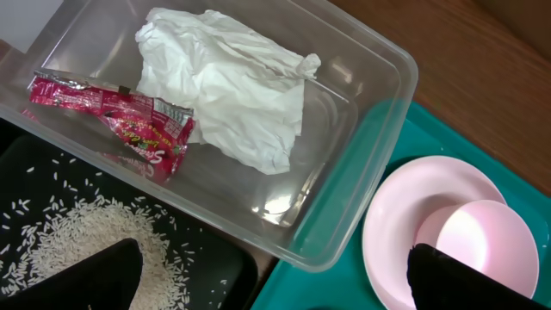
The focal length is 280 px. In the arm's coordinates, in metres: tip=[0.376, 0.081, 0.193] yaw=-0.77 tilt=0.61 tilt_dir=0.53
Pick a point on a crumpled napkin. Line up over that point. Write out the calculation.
Crumpled napkin: pixel (228, 82)
Spot straight below the gripper: (239, 213)
Gap right in the image: about -0.016 m
Gap up in the image: about 0.128 m
Image right, in the arm's axes = (cos(yaw), sin(yaw)) = (cos(-0.77), sin(-0.77)) = (0.718, -0.696)
Image up, in the arm's axes = (-sin(yaw), cos(yaw)) = (0.696, 0.718)
Move = gap right * image right + gap up * image up = -0.016 * (0.718, -0.696) + 0.128 * (0.696, 0.718) = (0.078, 0.103) m
New position = tip + move = (0.376, 0.081) + (0.078, 0.103) = (0.454, 0.184) m
Length of the move = sqrt(0.078^2 + 0.103^2) = 0.129 m
Lined up before moving (within 0.02 m)? 0.129 >= 0.02, so no
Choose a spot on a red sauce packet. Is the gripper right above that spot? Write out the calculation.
Red sauce packet: pixel (121, 116)
Spot straight below the gripper: (239, 213)
Gap right in the image: about -0.111 m
Gap up in the image: about 0.089 m
Image right, in the arm's axes = (cos(yaw), sin(yaw)) = (cos(-0.77), sin(-0.77)) = (0.718, -0.696)
Image up, in the arm's axes = (-sin(yaw), cos(yaw)) = (0.696, 0.718)
Move = gap right * image right + gap up * image up = -0.111 * (0.718, -0.696) + 0.089 * (0.696, 0.718) = (-0.018, 0.141) m
New position = tip + move = (0.376, 0.081) + (-0.018, 0.141) = (0.358, 0.222) m
Length of the move = sqrt((-0.018)^2 + 0.141^2) = 0.142 m
Lined up (within 0.02 m)? 0.142 >= 0.02, so no
